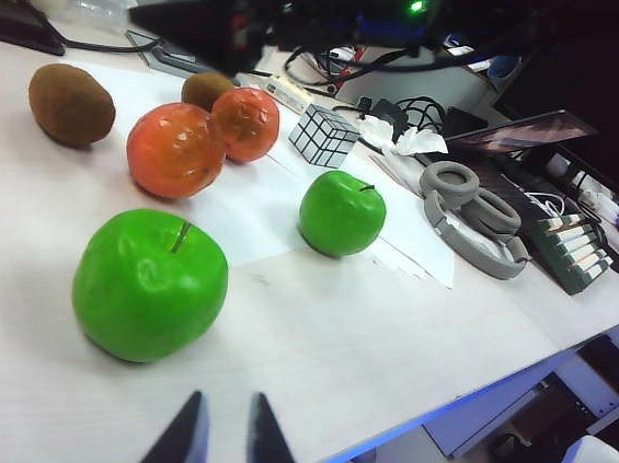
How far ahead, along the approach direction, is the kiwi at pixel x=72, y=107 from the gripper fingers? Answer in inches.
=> about 11.8 inches
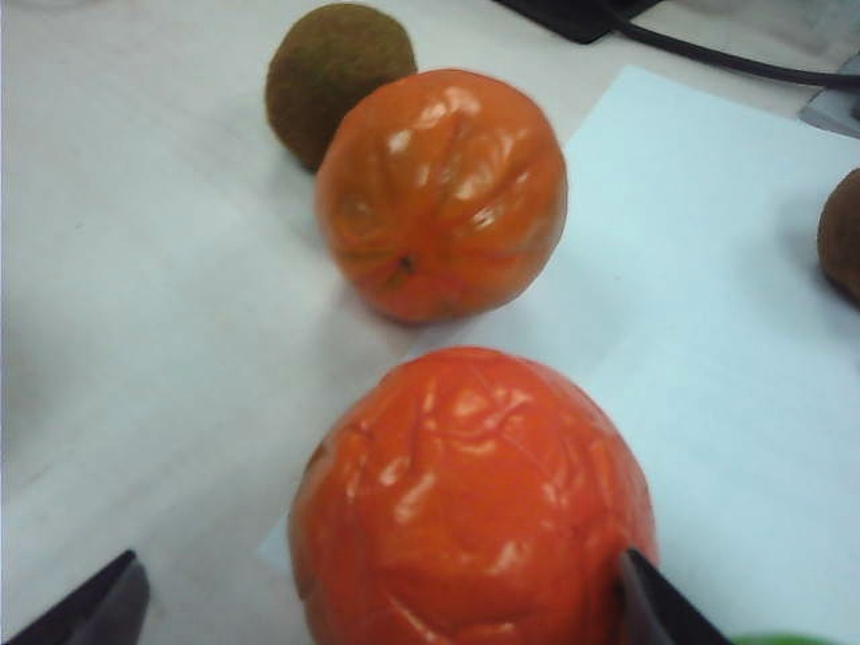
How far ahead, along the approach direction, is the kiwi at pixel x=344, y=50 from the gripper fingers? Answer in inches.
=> about 7.2 inches
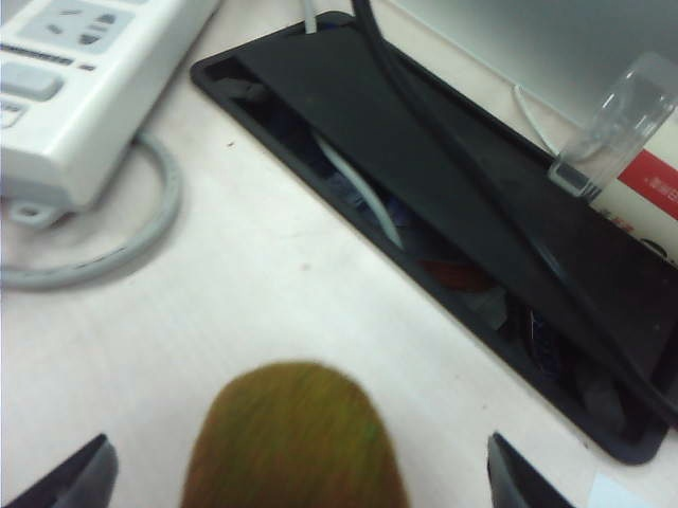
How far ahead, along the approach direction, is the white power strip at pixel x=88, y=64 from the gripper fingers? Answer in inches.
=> about 5.2 inches
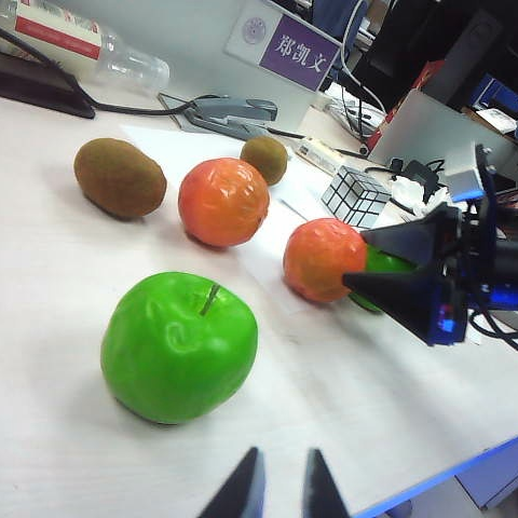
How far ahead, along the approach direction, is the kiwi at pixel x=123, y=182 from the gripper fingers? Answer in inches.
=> about 11.5 inches
